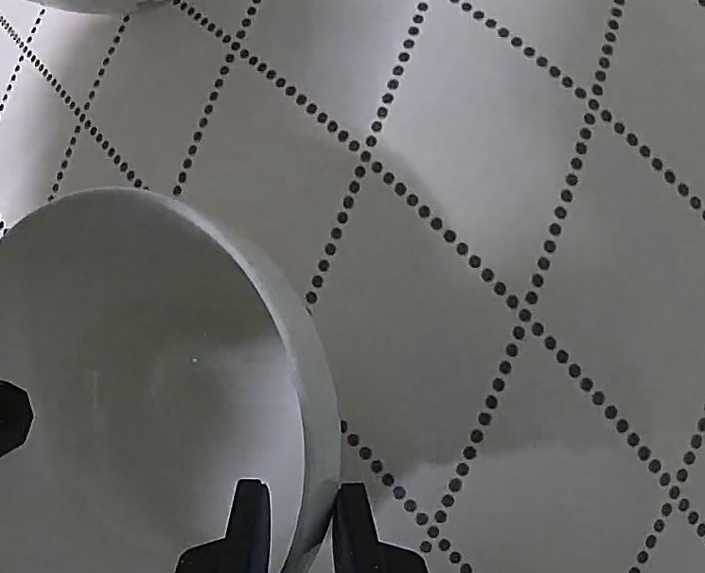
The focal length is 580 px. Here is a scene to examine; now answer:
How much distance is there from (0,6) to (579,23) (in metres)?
0.263

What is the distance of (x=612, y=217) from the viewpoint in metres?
0.145

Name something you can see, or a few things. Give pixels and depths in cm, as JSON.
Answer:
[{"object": "dotted-diamond tabletop", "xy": [586, 274], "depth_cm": 14.5}]

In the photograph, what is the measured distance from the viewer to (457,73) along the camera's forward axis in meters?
0.161

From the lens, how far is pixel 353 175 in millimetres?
167

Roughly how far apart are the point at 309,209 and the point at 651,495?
0.410 feet

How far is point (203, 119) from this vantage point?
0.603 ft

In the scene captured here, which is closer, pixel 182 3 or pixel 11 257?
pixel 11 257

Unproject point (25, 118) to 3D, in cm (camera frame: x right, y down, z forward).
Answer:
(-13.6, -7.5, 21.2)

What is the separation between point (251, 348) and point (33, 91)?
15.7cm

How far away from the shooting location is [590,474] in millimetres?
138

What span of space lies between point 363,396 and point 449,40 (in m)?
0.108

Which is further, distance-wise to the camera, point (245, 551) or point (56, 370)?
point (56, 370)

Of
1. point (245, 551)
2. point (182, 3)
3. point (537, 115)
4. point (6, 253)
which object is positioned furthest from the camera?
point (182, 3)

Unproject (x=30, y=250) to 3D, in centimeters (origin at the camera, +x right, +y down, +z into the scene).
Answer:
(-8.3, -1.1, 13.5)

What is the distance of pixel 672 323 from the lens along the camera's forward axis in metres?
0.137

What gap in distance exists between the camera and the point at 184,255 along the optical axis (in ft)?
0.482

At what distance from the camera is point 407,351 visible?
15.6cm
